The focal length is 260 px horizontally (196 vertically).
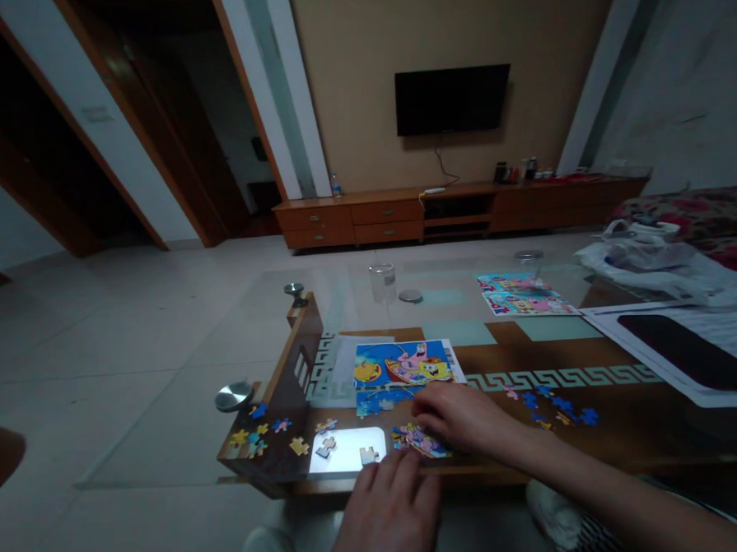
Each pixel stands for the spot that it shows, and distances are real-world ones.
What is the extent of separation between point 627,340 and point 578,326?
2.60 inches

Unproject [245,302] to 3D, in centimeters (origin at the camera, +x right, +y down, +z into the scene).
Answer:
(-59.8, 17.4, 126.4)

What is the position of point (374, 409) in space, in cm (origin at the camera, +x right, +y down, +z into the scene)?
(0.8, 23.7, 34.5)

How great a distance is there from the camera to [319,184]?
1.879 metres

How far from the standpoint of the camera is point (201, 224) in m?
2.112

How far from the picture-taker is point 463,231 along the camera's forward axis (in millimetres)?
1795

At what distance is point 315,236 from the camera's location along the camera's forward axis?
1757 mm

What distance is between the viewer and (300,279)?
5.148ft

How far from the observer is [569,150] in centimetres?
177.9

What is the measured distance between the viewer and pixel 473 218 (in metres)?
1.704

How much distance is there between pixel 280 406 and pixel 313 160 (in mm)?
1855

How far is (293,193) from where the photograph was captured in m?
1.895

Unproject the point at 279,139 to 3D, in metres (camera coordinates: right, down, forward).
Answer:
(-0.575, -1.179, 1.677)

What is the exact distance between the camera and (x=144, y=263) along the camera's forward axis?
1952mm

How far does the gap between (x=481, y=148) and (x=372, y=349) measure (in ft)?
6.687
